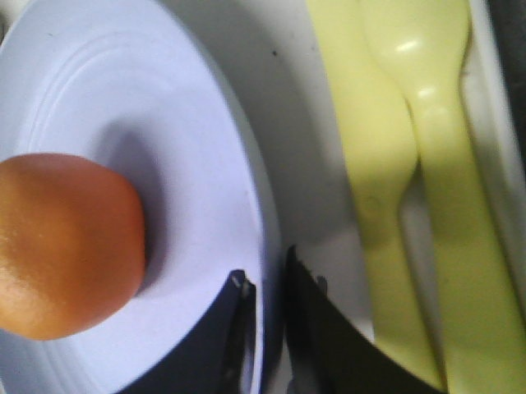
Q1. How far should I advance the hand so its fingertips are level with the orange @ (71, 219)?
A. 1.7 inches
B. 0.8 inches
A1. B. 0.8 inches

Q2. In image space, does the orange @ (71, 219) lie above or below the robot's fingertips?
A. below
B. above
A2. B. above

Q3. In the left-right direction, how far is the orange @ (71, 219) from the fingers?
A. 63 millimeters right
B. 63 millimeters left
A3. B. 63 millimeters left

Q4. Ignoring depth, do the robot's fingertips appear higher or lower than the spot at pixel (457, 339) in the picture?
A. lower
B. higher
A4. B. higher

